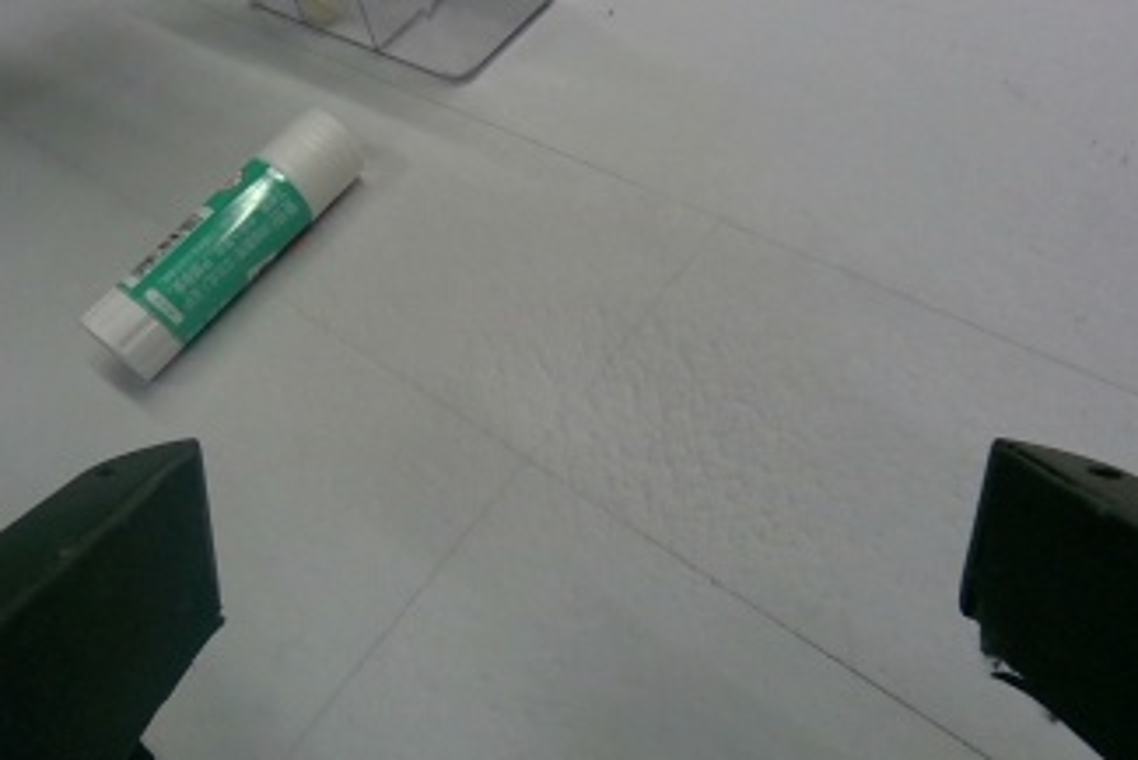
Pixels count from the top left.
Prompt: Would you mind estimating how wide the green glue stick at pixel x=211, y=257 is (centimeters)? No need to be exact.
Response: 2 cm

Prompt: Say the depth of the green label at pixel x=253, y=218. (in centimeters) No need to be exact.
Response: 22 cm

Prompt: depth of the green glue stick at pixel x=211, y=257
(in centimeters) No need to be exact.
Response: 22 cm

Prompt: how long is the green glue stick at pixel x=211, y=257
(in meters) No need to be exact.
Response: 0.10 m

